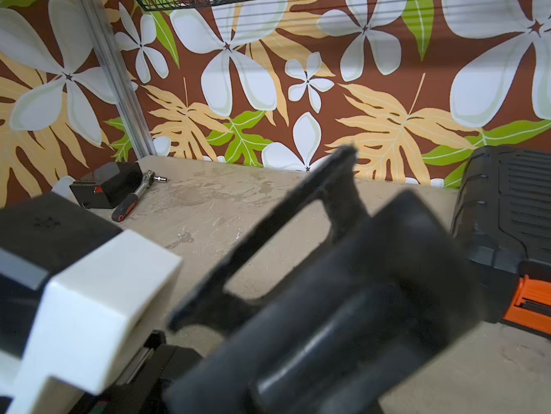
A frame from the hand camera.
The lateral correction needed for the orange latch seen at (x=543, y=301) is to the right.
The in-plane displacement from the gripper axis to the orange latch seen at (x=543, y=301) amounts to 19 cm right and 7 cm down.
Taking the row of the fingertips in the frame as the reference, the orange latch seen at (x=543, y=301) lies above it.
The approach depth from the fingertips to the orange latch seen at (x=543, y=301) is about 11 cm.
